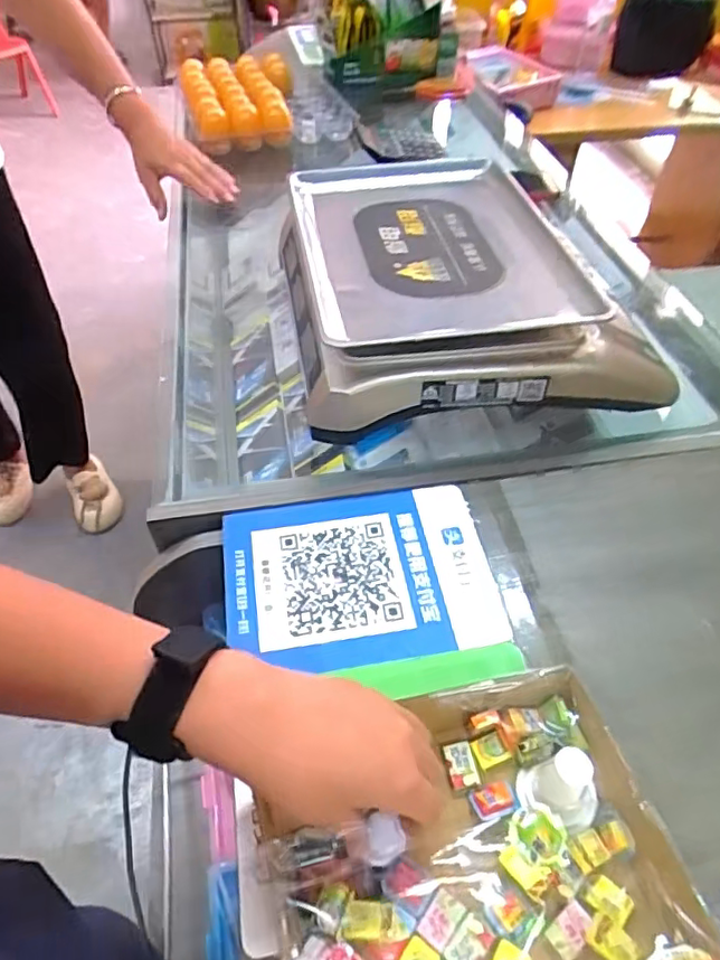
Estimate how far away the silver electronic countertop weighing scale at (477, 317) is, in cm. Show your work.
Endpoints: (301, 369), (673, 372)
Actual size ≈ 37.7 cm
Size in pixels = √((673 - 301)² + (372 - 369)²) = 372 px
Focal length ≈ 640 px
Depth = focal length × actual size / size in pixels = 640 × 37.7 / 372 = 64.9 cm
